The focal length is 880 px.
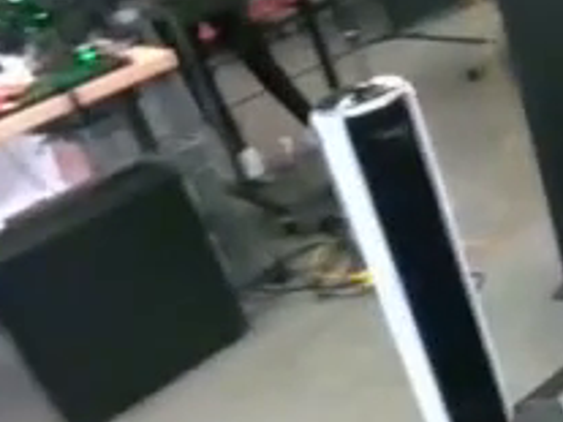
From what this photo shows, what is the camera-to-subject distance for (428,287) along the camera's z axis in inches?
59.00

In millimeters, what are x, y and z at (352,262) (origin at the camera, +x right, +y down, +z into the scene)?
(251, 179, 3069)

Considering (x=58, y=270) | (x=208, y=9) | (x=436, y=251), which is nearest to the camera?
(x=436, y=251)

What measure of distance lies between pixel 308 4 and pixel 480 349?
7.331 feet

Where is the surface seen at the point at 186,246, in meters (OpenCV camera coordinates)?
(-0.272, 0.112, 2.817)

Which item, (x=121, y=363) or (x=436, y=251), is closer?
(x=436, y=251)

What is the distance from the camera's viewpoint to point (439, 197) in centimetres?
145.4

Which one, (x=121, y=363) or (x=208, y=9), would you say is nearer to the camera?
(x=121, y=363)

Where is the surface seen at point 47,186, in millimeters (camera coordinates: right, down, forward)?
(-739, -72, 3159)

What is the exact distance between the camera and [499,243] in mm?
2764

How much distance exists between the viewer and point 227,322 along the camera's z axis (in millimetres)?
2924

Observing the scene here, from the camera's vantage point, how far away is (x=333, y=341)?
2.677 meters

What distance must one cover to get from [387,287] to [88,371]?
1460 mm

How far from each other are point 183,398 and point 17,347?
0.471 metres

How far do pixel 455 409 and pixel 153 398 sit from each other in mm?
1410

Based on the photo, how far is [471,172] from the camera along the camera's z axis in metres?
3.341

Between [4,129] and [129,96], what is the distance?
0.501 m

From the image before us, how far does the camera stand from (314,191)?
11.599 ft

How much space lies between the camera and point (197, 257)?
9.303 ft

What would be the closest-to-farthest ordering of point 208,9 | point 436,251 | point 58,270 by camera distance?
point 436,251, point 58,270, point 208,9

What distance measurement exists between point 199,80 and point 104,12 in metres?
0.412

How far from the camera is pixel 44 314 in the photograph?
264.5 centimetres

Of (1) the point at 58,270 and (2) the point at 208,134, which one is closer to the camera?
(1) the point at 58,270
